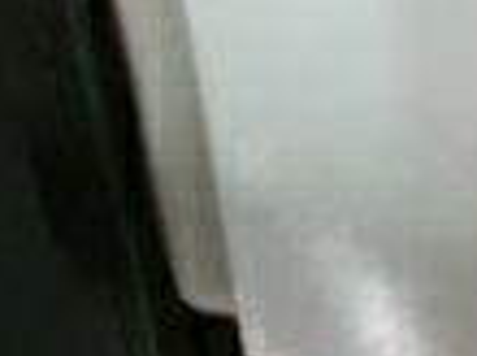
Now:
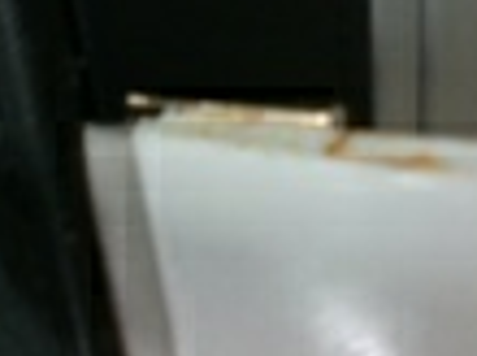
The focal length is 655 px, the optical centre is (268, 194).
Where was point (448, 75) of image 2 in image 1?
out of view
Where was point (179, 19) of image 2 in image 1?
out of view
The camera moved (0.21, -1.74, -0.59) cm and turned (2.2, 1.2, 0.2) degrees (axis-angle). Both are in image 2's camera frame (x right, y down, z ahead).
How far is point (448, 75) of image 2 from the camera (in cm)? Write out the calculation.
Match in image 1: out of view, so can't triangulate
Depth ≈ 9.3 cm
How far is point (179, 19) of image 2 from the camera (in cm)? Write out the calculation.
Match in image 1: out of view, so can't triangulate
Depth ≈ 6.5 cm
